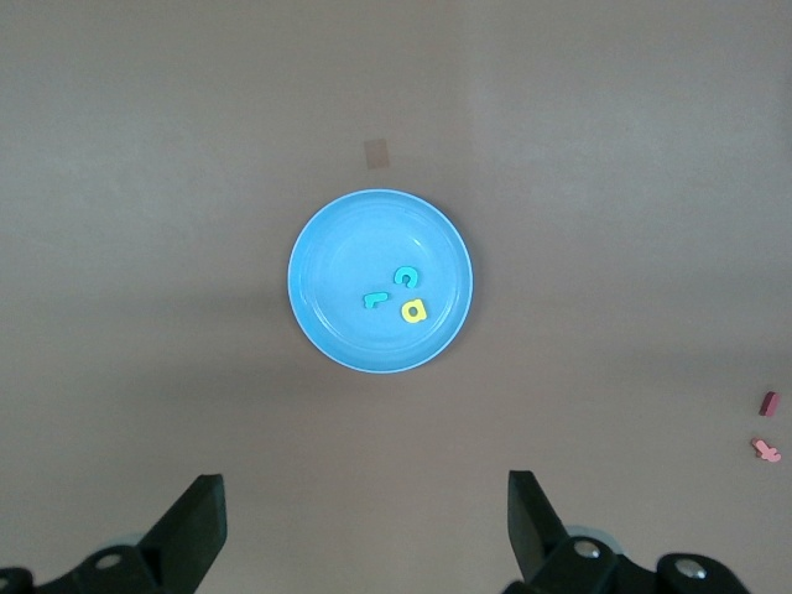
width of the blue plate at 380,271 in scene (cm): 19.6
